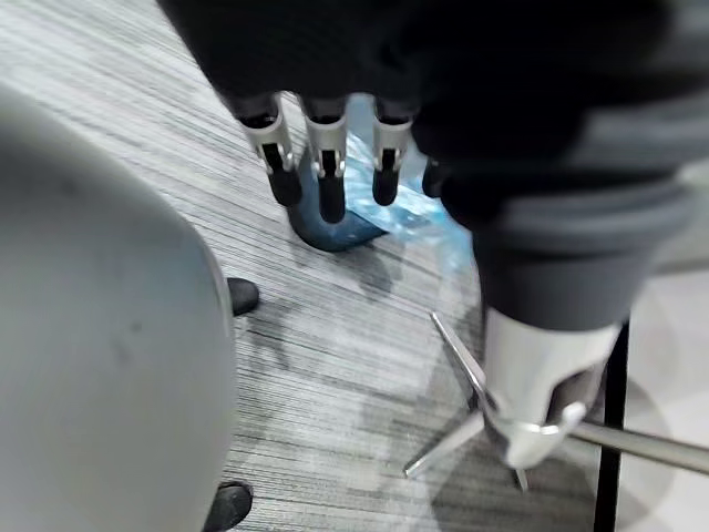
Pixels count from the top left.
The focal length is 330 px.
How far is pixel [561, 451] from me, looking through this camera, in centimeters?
85.2 centimeters.

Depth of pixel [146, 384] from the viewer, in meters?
0.130 meters.

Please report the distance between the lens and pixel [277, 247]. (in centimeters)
60.0 centimeters.

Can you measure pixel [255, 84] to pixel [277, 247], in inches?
21.3 inches.

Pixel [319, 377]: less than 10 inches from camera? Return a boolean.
False

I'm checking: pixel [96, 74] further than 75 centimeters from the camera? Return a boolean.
False

